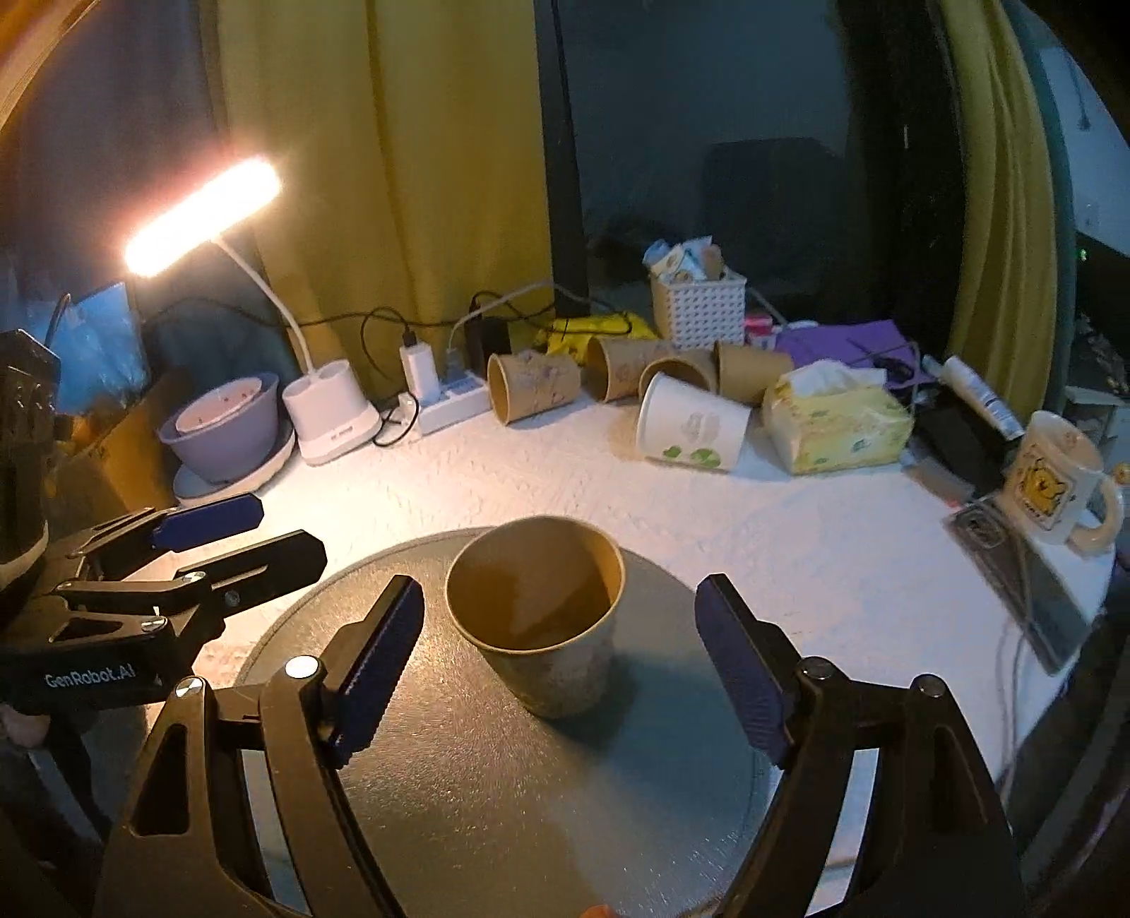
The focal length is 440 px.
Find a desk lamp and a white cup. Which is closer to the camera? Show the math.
Desk lamp: at (331, 412), depth ≈ 45.3 cm
White cup: at (688, 425), depth ≈ 32.4 cm
Comparison: 32.4 < 45.3
Closer to the camera: white cup
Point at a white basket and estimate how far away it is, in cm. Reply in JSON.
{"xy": [696, 313], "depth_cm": 45.4}
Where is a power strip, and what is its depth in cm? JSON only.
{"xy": [460, 400], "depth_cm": 46.4}
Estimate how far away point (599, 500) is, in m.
0.338
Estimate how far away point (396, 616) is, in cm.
9.7
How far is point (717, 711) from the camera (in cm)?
18.4
